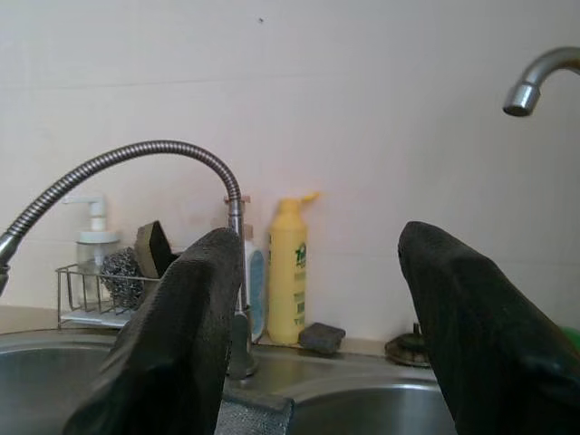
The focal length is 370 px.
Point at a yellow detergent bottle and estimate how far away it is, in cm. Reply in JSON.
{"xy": [288, 272], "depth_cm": 48.6}
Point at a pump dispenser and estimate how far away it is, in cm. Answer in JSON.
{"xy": [91, 241], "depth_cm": 52.2}
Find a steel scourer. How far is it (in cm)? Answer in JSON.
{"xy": [121, 271], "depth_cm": 50.3}
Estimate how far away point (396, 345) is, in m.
0.47
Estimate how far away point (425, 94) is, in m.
0.48
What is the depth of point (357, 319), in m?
0.51
